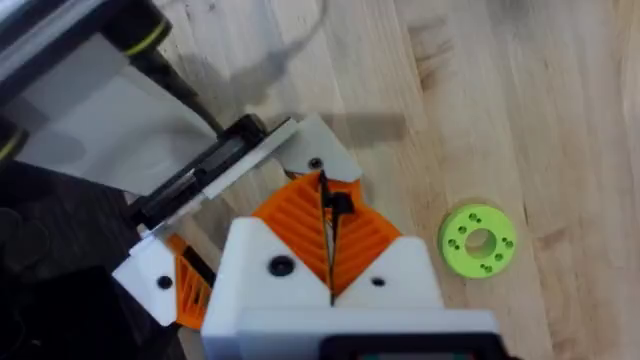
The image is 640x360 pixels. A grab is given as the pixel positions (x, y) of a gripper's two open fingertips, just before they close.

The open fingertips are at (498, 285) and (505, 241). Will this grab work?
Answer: No

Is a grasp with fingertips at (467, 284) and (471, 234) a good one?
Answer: Yes

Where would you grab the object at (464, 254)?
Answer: [[445, 274], [474, 236]]

